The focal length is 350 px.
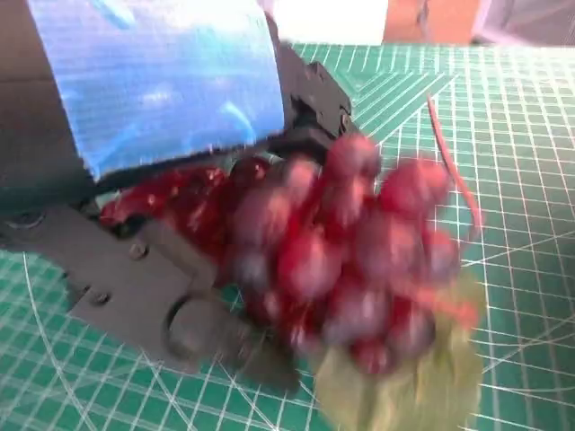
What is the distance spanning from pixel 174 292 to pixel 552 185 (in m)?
0.176

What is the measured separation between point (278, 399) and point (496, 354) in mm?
76

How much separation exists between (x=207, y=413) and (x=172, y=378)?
0.019 metres

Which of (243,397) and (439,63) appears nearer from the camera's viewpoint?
(243,397)

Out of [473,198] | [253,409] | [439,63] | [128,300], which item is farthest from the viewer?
[439,63]

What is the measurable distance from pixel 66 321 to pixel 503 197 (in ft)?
0.657

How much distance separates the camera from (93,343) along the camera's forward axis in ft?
0.452

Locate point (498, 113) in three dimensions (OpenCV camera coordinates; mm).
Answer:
(123, -60, 202)

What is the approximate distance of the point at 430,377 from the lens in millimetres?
105

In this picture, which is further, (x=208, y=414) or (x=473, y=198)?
(x=473, y=198)

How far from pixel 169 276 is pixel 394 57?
0.793 feet

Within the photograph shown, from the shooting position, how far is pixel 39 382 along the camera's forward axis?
5.11 inches

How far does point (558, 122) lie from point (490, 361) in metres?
0.149

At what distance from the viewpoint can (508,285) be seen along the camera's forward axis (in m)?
0.135

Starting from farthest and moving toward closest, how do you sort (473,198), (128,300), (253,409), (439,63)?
(439,63), (473,198), (253,409), (128,300)

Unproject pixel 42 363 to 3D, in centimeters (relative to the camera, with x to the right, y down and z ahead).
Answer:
(-9.4, 5.6, 13.4)

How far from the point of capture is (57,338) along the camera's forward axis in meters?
0.141

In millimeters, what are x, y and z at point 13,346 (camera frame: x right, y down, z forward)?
(-109, 52, 140)

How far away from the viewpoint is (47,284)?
158mm

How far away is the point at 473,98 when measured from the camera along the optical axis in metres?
0.213

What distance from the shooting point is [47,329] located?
14.3 cm

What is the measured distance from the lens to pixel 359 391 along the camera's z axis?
0.340 ft

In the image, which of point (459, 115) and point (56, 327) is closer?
point (56, 327)
